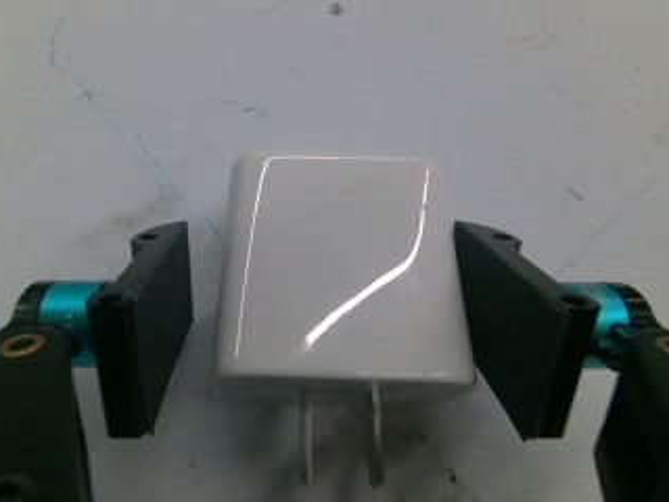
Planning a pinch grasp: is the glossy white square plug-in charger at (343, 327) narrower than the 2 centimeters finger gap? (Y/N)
N

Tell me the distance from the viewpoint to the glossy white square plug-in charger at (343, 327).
In this image, the depth of the glossy white square plug-in charger at (343, 327) is roughly 74 millimeters.

